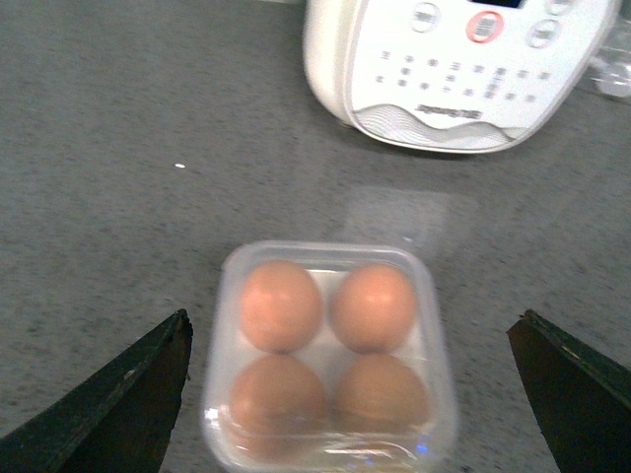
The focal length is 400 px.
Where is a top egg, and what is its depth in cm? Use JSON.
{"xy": [281, 300], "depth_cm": 16.8}
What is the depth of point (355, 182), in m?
0.30
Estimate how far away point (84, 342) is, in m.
0.21
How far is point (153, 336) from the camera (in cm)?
8.7
